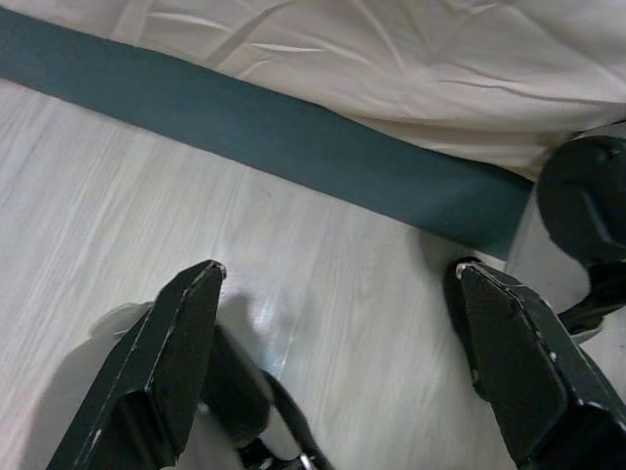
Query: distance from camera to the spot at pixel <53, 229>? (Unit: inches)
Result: 19.5 in.
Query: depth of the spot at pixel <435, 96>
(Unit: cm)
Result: 27.4 cm.
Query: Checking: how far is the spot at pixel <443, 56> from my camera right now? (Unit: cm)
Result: 25.1 cm.
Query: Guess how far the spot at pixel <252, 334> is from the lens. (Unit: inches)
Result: 20.4 in.
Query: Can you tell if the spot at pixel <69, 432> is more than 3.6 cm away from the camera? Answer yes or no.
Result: Yes.
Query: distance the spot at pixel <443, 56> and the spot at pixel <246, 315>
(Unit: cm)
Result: 38.7 cm.
